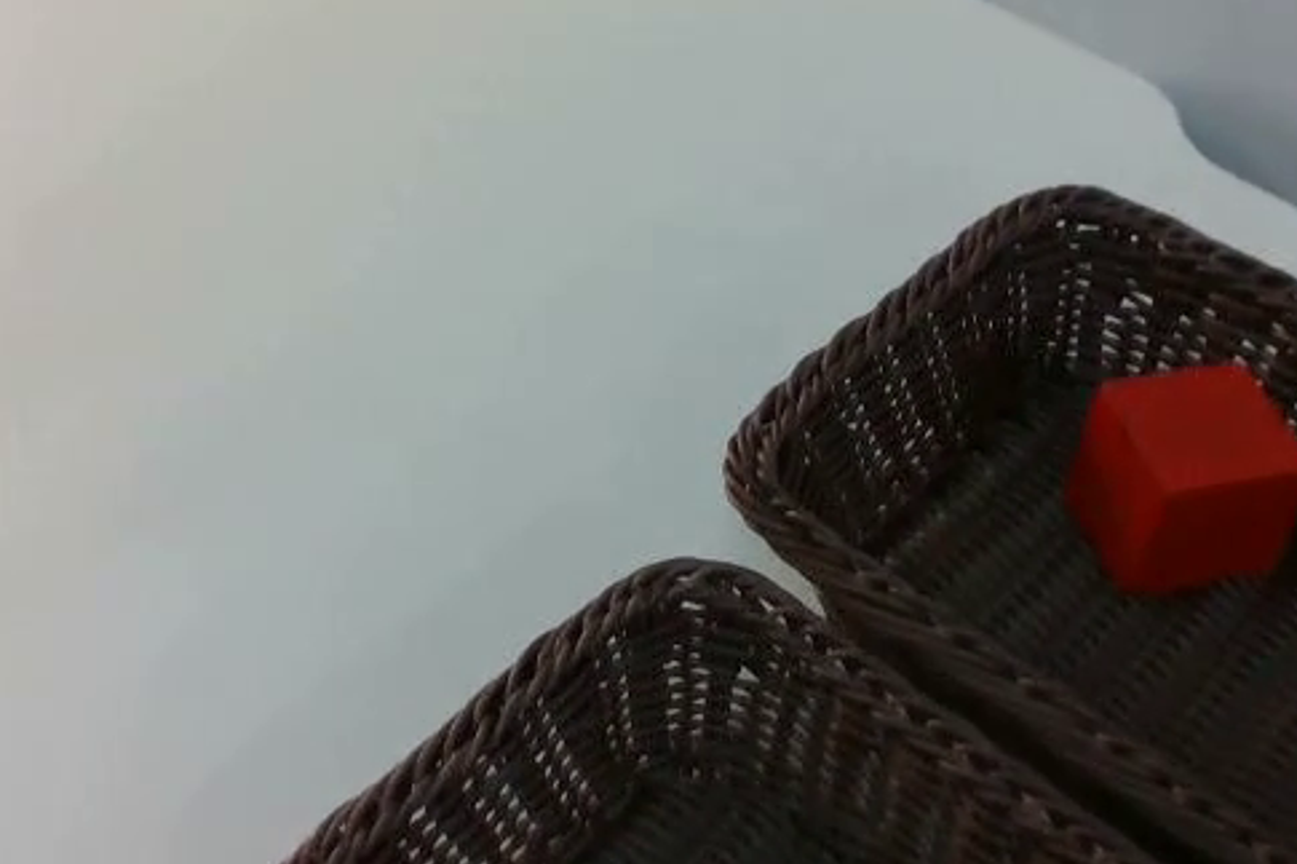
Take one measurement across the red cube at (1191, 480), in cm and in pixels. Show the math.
Physical size: about 6.6 cm
Edge pixels: (1176, 373), (1206, 582)
Size in pixels = sqrt((1206 - 1176)^2 + (582 - 373)^2) = 211 px
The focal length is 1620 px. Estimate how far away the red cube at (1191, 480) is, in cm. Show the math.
Distance from the camera = focal length * physical size / size in pixels = 1620 * 6.6 / 211 = 50.7 cm
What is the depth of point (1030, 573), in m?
0.527
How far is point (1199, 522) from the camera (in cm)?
49.1
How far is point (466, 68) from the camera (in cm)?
72.9
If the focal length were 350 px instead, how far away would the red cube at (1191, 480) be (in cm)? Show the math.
Distance from the camera = focal length * physical size / size in pixels = 350 * 6.6 / 211 = 10.9 cm
